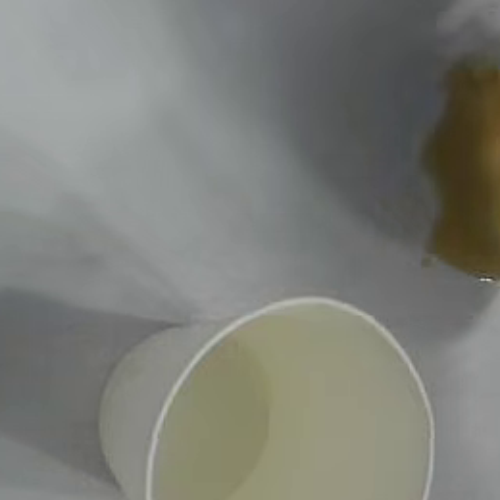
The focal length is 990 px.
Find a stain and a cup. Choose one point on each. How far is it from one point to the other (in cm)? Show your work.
Stain: pixel (483, 183), depth ≈ 35.9 cm
Cup: pixel (281, 472), depth ≈ 29.1 cm
Gap across the image ≈ 11.0 cm
Depth gap = 35.9 - 29.1 = 6.8 cm
Straight-line distance = sqrt(gap across the image^2 + depth gap^2) = sqrt(11.0^2 + 6.8^2) = 12.9 cm
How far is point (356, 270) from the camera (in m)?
0.336
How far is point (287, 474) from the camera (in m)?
0.288
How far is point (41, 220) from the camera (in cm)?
29.6
